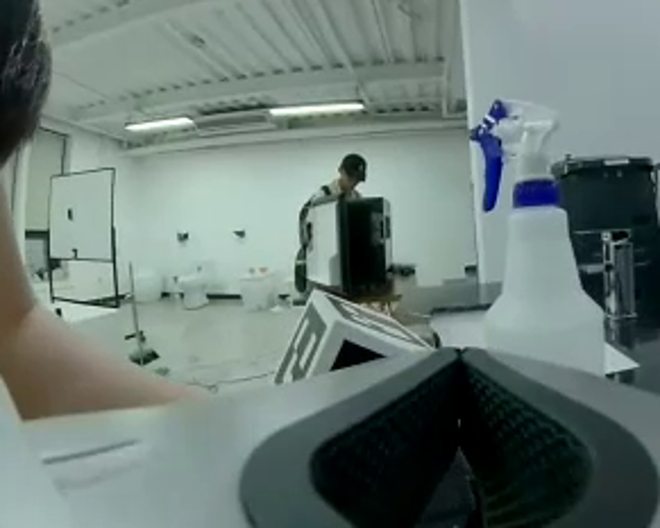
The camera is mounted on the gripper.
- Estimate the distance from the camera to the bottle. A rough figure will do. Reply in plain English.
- 0.2 m, roughly.
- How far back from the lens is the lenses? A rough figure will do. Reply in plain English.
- I can't tell, because I don't see any lenses.
